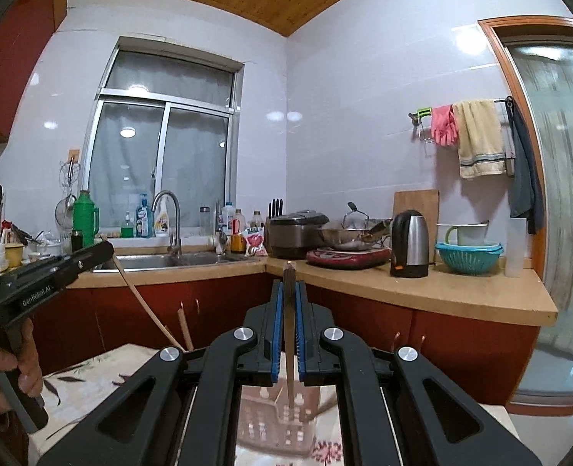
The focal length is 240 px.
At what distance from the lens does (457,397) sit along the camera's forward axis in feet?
0.131

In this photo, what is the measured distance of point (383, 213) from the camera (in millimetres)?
1248

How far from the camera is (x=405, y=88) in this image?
104.4 cm

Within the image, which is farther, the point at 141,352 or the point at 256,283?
the point at 256,283

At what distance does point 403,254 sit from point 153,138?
1699 millimetres

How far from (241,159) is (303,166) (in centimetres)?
46.9

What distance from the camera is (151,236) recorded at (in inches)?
51.40

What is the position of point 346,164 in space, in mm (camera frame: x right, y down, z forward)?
(383, -438, 1441)

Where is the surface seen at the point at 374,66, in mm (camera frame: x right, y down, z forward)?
(567, -1074, 1179)

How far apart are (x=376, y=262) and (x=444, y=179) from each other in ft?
1.777

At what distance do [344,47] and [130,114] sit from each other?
5.473 feet

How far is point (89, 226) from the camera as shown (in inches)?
33.89

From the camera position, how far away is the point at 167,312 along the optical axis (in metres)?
0.828

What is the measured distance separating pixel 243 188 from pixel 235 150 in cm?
29.7

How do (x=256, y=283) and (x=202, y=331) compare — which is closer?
(x=202, y=331)

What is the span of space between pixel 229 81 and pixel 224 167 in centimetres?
84.7

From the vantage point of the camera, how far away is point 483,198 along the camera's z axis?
79.3 centimetres

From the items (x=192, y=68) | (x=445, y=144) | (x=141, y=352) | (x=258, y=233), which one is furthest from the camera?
(x=192, y=68)

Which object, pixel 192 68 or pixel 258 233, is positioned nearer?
pixel 258 233

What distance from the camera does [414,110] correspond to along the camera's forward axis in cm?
103.3

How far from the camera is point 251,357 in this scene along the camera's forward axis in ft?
0.223

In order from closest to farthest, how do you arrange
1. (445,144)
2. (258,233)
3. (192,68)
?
(445,144)
(258,233)
(192,68)

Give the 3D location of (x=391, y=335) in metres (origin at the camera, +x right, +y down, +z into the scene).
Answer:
(0.311, 0.307, 0.610)
